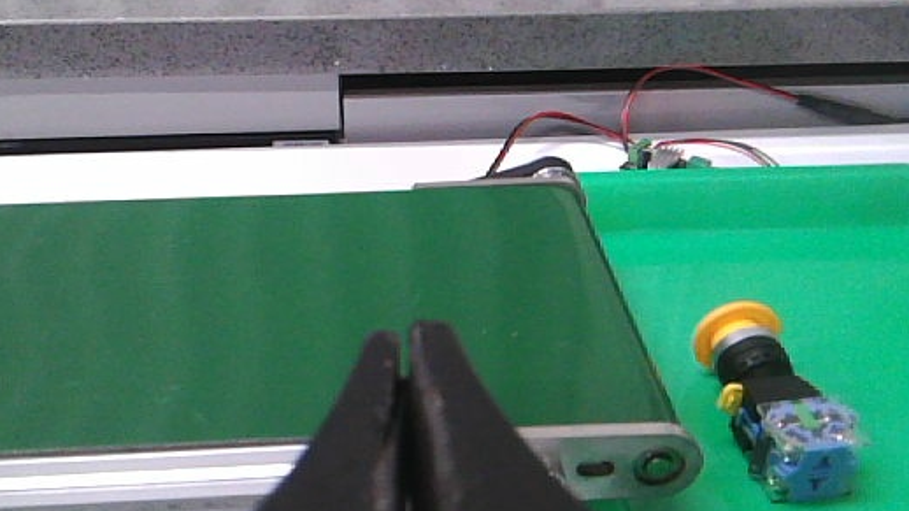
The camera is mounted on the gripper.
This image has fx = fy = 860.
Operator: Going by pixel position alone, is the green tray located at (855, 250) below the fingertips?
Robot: no
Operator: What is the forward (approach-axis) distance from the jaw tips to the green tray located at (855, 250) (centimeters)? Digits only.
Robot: 32.2
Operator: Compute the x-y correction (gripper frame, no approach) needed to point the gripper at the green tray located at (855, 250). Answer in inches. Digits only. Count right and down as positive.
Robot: 9.3, 5.4
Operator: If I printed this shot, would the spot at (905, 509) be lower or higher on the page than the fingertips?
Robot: lower
